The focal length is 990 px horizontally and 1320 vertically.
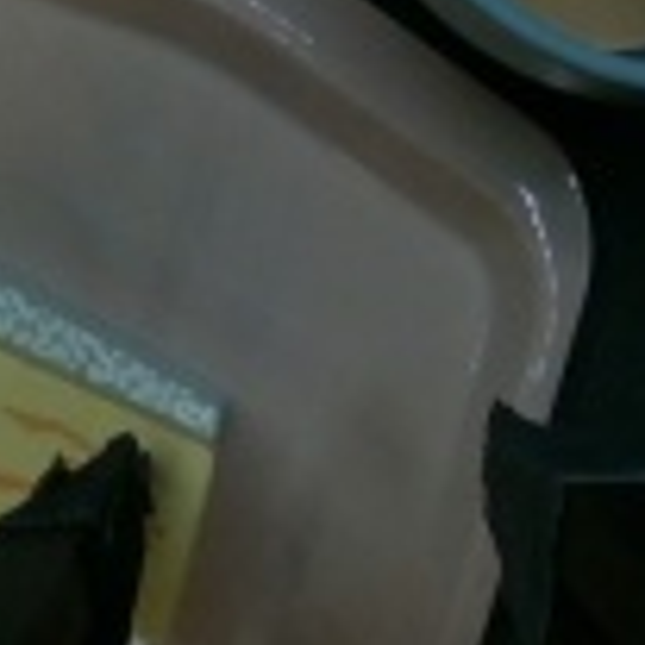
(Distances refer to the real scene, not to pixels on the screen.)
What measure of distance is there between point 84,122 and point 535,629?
0.321 feet

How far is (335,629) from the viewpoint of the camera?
0.172m

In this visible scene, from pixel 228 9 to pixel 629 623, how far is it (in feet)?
0.319

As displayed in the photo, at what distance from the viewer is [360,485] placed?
0.563 ft

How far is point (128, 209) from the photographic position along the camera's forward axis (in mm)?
171

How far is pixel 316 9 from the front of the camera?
162 millimetres

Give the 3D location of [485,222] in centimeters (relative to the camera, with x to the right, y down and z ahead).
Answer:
(2.7, -1.3, 16.8)

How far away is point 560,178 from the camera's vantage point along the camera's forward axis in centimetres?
16.5

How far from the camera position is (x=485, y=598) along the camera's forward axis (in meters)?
0.169

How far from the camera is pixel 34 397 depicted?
0.502ft

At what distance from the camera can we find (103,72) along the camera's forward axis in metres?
0.170

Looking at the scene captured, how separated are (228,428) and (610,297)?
0.068m

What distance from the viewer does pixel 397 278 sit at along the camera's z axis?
6.73 inches

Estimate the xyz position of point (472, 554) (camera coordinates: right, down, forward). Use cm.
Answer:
(2.5, 3.0, 17.0)

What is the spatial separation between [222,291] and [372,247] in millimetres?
27

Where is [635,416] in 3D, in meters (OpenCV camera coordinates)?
(0.054, 0.012, 0.173)

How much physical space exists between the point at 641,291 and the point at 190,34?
8.4cm

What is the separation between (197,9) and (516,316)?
0.216 feet
